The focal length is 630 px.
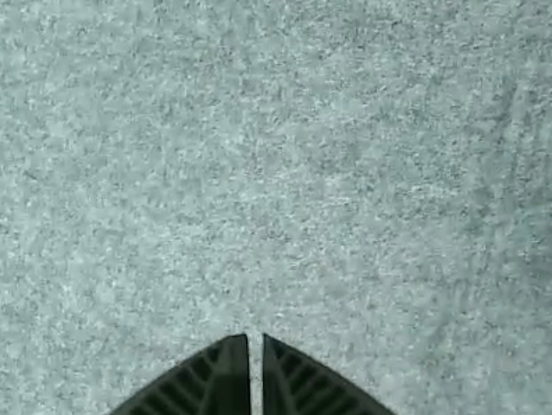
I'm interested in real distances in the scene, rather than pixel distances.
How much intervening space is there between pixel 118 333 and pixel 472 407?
6.23 inches

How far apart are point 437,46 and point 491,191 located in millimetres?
61

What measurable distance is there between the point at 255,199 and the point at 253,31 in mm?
74

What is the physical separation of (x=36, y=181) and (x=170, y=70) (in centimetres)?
8.9

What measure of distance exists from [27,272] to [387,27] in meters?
0.205

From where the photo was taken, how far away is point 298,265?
0.261m

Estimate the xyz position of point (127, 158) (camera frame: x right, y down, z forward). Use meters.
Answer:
(-0.070, -0.023, 0.296)

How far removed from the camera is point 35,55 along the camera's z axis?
322mm

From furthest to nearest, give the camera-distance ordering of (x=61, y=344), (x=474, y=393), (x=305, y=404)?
(x=61, y=344) → (x=474, y=393) → (x=305, y=404)

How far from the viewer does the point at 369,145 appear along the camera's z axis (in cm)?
25.6

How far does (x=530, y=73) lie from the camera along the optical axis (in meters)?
0.236

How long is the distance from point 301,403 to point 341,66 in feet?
0.595

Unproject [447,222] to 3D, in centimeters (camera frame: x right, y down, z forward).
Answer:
(6.6, 0.6, 24.1)

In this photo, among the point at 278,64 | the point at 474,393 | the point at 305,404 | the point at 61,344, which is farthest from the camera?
the point at 61,344

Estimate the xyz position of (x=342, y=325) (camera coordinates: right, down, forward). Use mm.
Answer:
(27, 48, 251)

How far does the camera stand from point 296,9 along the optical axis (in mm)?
273

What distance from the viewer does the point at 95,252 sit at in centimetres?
29.7

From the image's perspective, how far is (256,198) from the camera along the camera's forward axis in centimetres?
27.1

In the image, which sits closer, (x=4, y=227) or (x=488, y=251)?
(x=488, y=251)

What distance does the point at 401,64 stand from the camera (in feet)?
0.834

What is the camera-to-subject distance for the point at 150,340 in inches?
11.10

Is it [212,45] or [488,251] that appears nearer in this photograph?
[488,251]

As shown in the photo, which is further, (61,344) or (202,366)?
(61,344)
